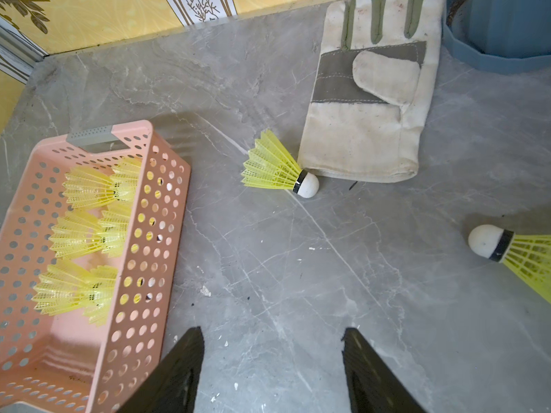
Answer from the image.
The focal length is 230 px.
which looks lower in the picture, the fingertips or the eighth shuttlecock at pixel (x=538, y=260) the fingertips
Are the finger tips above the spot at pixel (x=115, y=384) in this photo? yes
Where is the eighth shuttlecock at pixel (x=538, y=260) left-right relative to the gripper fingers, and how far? 7.8 inches to the right
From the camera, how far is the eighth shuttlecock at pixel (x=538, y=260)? 6.7 inches
